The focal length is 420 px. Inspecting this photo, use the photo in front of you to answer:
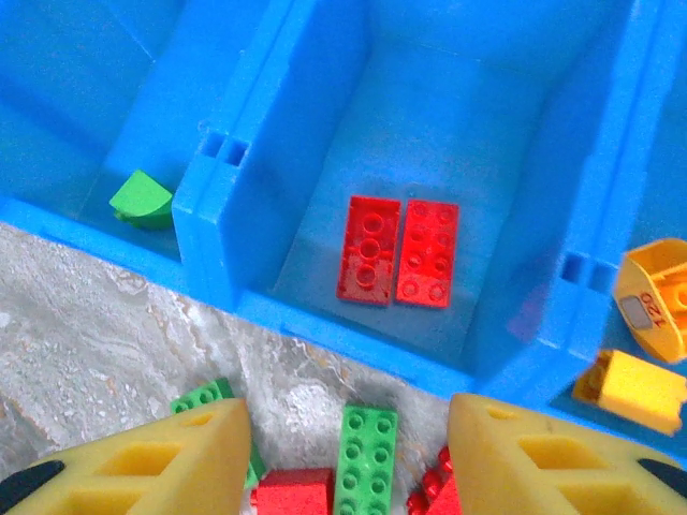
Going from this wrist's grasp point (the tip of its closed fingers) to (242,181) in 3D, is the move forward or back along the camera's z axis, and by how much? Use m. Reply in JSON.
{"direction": "forward", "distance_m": 0.087}

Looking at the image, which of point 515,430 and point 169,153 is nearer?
point 515,430

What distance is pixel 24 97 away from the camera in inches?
9.17

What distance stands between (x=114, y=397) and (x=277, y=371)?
109 mm

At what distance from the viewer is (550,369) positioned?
6.30 inches

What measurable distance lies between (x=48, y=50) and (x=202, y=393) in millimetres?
215

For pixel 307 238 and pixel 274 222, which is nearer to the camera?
pixel 274 222

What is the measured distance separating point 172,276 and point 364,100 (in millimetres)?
176

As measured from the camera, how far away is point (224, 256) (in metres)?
0.190

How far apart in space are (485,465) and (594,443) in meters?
0.018

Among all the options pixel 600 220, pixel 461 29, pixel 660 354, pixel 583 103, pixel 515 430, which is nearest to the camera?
pixel 515 430

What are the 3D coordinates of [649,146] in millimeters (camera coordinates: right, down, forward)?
(120, -44, 164)

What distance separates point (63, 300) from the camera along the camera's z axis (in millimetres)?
287

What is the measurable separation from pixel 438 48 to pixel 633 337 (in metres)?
0.229

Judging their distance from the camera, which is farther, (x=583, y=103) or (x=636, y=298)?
(x=636, y=298)

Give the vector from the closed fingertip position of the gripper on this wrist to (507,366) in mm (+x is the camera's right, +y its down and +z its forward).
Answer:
(65, 9, 76)

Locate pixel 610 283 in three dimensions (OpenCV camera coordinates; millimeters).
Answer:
(99, 10, 155)

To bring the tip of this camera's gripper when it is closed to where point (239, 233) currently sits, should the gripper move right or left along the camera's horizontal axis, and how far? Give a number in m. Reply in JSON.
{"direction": "left", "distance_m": 0.050}

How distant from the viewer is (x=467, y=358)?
237 millimetres

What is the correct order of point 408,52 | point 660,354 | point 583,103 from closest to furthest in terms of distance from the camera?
point 583,103 → point 660,354 → point 408,52

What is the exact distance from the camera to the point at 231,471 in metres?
0.081

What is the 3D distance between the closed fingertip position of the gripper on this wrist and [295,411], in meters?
0.182

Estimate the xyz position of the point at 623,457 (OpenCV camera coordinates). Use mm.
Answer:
(42, 30, 63)

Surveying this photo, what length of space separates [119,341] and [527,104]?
1.050ft

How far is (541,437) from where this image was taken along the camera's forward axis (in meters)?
0.071

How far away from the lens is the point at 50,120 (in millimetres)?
253

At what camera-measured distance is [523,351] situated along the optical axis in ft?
0.523
